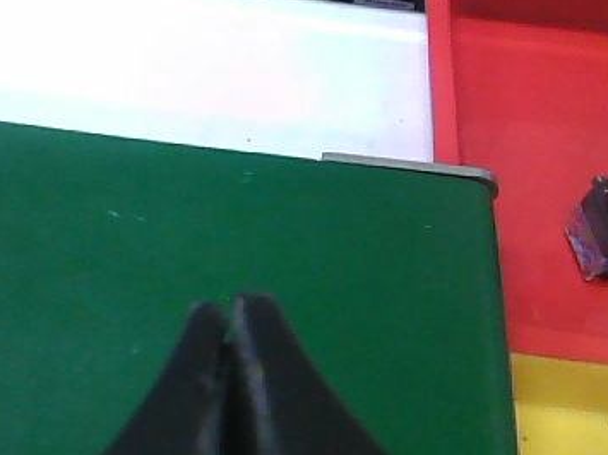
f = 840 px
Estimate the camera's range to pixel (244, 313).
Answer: 10.8 centimetres
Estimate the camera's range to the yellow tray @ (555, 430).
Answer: 40.2 centimetres
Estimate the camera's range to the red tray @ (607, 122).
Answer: 50.1 centimetres
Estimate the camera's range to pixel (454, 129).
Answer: 44.6 centimetres
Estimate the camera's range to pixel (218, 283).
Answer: 34.0 centimetres
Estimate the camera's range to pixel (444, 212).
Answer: 37.1 centimetres
